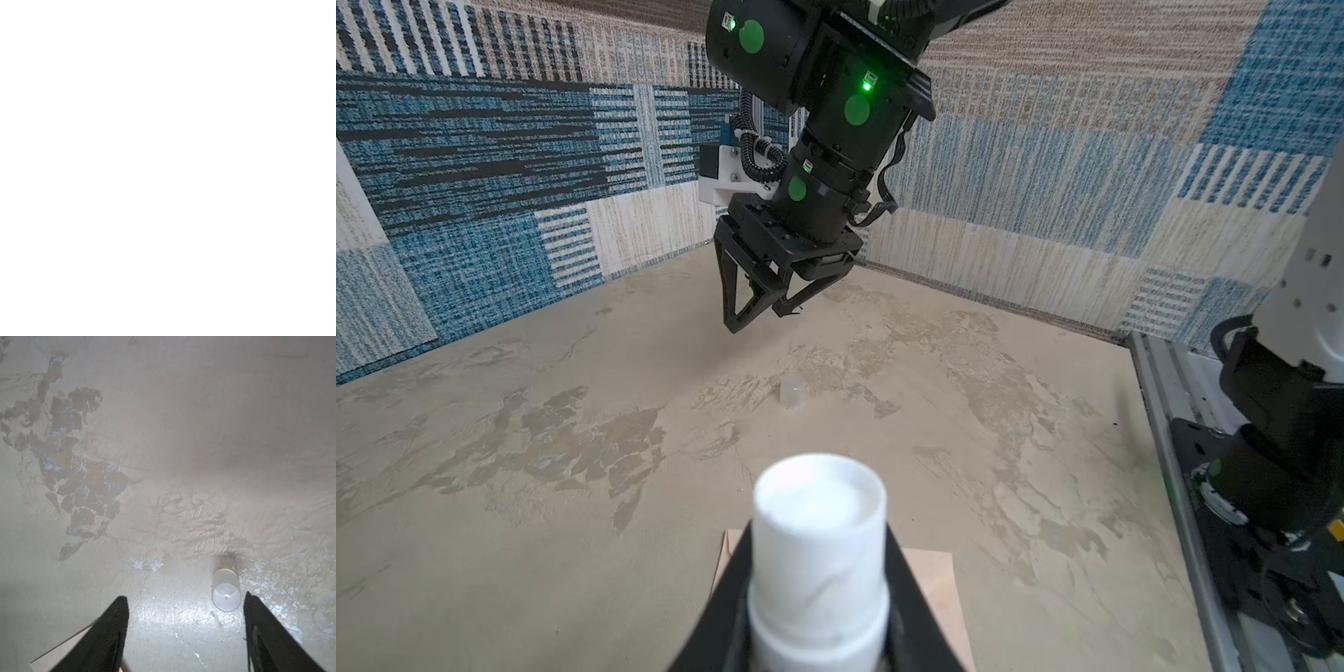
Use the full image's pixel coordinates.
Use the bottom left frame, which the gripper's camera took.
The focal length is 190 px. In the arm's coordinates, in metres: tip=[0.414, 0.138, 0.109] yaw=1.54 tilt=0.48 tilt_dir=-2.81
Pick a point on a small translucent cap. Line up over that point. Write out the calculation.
Small translucent cap: at (225, 592)
Going straight down, the gripper lands at: (202, 555)
Error right in the image: about 0.022 m
Error up in the image: about -0.022 m
Image right, in the arm's axes = (cos(yaw), sin(yaw)) = (cos(1.54), sin(1.54)) = (0.031, 1.000)
Image up, in the arm's axes = (-sin(yaw), cos(yaw)) = (-1.000, 0.031)
Move = error right * image right + error up * image up = 0.022 * (0.031, 1.000) + (-0.022) * (-1.000, 0.031) = (0.023, 0.021) m
Target = tip + move = (0.414, 0.138) + (0.023, 0.021) = (0.437, 0.159) m
Length of the move = sqrt(0.023^2 + 0.021^2) = 0.031 m
Lined up to begin with (within 0.02 m)? 0.031 >= 0.02, so no
